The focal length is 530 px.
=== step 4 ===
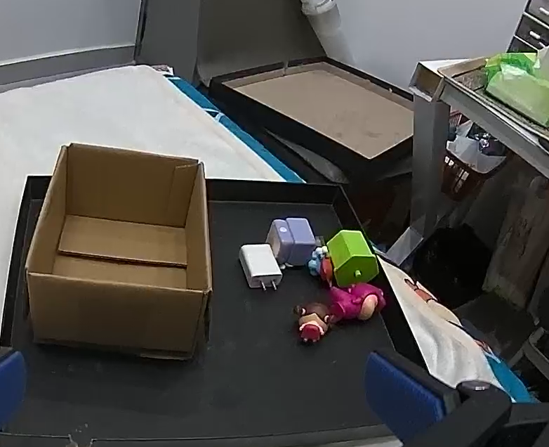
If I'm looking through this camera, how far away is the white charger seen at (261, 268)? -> Approximately 0.526 metres.
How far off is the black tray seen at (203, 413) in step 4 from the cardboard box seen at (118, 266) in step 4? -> Approximately 0.171 metres.
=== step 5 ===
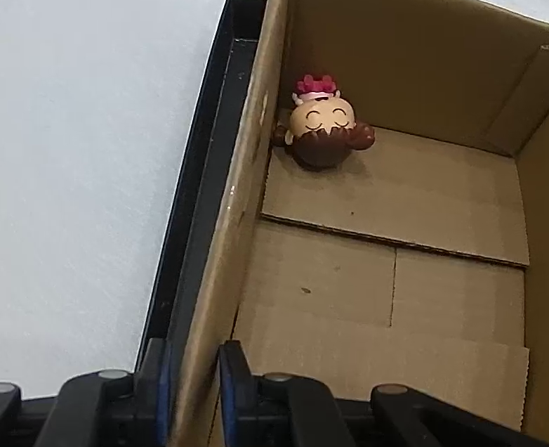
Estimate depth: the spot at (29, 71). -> Approximately 0.269 metres.
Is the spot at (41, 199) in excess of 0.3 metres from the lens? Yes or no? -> No.
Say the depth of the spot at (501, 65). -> Approximately 0.209 metres.
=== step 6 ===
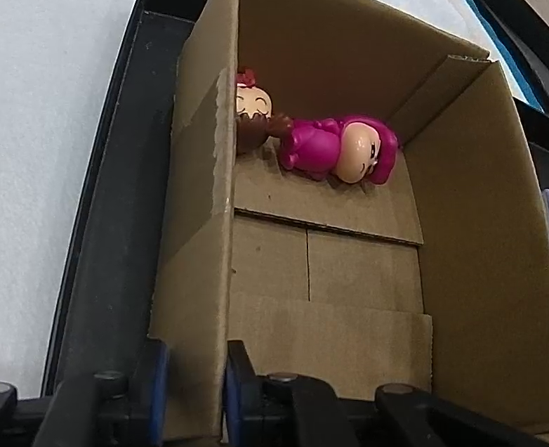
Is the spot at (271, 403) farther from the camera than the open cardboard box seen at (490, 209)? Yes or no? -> No.
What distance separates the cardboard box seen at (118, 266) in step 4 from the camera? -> Approximately 0.488 metres.
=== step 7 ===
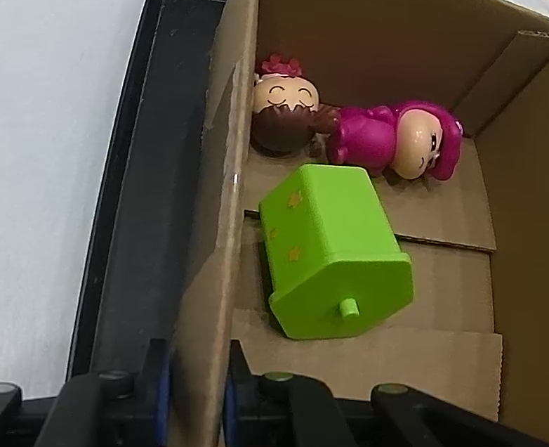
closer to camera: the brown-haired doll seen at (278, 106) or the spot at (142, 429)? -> The spot at (142, 429).
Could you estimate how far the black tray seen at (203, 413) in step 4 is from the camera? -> Approximately 0.404 metres.
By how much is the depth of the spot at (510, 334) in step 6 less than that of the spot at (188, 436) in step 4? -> 0.184 metres.
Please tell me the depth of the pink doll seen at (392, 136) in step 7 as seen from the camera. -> Approximately 0.209 metres.
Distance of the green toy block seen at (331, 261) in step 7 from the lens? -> Approximately 0.154 metres.
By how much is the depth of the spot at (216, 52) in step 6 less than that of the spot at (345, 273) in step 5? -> 0.048 metres.
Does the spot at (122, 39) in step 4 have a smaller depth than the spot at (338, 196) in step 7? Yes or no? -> No.
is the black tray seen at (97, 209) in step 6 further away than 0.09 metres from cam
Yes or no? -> Yes.
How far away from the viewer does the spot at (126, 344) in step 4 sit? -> Approximately 0.401 metres.
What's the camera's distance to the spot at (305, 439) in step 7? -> Approximately 0.077 metres.
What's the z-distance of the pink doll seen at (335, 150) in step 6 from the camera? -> Approximately 0.245 metres.
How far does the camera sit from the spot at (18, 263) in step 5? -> Approximately 0.217 metres.
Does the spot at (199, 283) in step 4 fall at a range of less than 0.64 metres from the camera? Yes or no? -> Yes.
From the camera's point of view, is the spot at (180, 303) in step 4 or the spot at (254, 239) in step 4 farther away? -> The spot at (254, 239) in step 4.
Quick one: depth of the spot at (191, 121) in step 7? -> Approximately 0.227 metres.
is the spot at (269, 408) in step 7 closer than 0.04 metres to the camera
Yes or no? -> No.
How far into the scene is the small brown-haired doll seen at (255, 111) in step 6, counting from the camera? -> Approximately 0.227 metres.
